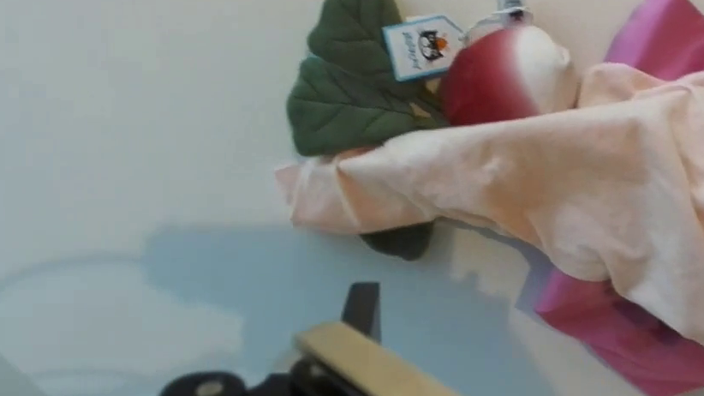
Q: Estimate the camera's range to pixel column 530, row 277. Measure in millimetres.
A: Maybe 454 millimetres.
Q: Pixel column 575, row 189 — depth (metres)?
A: It's roughly 0.350 metres from the lens.
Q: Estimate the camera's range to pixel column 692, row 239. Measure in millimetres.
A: 330 millimetres.
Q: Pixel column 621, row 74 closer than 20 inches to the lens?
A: yes
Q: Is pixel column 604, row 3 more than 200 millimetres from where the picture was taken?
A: yes
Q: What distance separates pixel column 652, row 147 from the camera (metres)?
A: Estimated at 0.322 metres.
